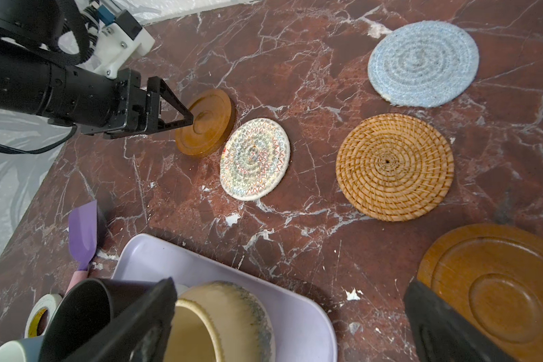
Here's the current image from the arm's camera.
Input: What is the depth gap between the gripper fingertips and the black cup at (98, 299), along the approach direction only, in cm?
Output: 8.1
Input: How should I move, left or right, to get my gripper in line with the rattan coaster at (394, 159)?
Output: right
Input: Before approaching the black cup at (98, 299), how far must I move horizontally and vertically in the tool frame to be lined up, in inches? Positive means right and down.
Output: (-7.0, 5.0)
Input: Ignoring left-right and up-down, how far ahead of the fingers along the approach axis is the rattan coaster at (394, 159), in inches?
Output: 5.7
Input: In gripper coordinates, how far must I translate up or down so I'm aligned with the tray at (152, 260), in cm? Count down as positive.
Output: 16.9
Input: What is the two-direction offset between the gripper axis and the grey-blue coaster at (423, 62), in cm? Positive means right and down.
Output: (15.5, -6.2)
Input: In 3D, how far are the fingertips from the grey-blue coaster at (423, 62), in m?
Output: 0.267
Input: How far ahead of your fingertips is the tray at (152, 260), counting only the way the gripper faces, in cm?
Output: 16.3
